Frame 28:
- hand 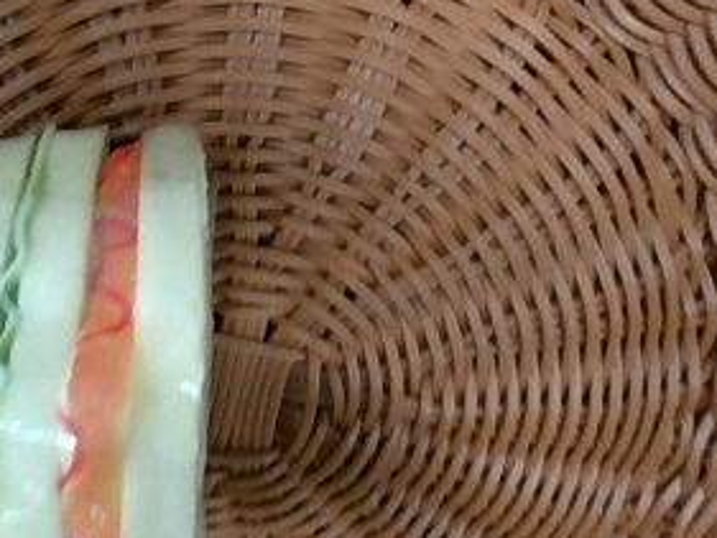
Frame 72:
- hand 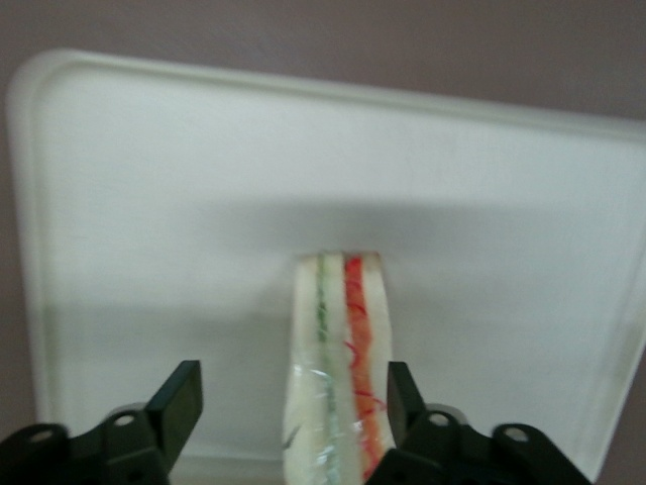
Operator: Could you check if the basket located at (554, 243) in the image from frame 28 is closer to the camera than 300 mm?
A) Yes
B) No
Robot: A)
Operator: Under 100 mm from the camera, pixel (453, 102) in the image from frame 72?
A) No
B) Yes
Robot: A)
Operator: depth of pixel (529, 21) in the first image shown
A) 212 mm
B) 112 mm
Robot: A)
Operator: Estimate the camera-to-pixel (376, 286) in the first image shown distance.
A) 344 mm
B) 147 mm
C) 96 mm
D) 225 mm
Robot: D)
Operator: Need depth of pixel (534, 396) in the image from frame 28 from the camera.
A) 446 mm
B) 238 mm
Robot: B)
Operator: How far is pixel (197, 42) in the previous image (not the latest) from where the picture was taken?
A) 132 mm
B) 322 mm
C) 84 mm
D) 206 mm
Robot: D)
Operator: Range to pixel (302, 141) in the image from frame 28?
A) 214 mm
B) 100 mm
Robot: A)
